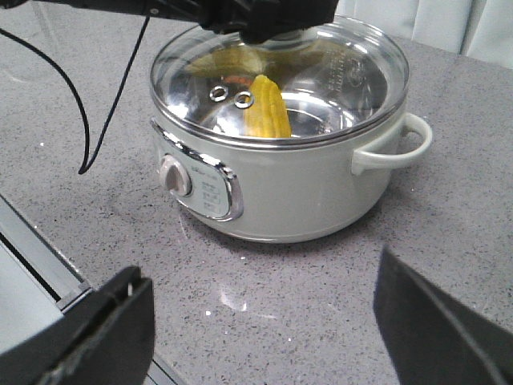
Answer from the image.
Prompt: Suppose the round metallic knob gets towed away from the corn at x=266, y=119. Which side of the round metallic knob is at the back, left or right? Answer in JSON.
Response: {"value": "right"}

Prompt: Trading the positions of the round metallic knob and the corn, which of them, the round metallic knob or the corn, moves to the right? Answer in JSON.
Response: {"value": "the round metallic knob"}

